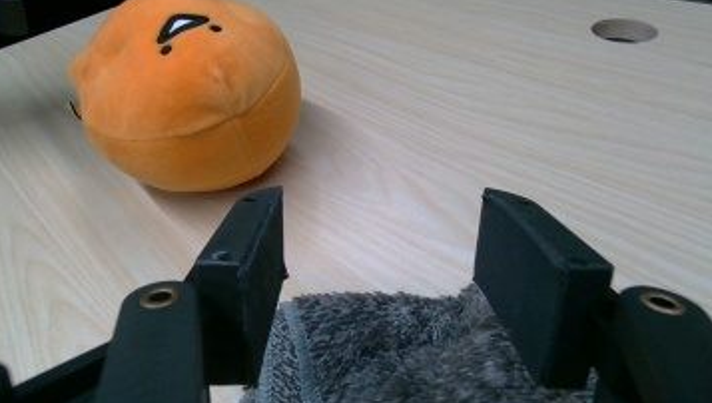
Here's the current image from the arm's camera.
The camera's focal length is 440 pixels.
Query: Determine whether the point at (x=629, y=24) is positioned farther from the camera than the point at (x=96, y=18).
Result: No
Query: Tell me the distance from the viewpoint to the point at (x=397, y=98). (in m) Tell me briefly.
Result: Roughly 0.328 m from the viewpoint.
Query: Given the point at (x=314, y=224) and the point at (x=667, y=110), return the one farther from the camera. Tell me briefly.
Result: The point at (x=667, y=110), it's more distant.
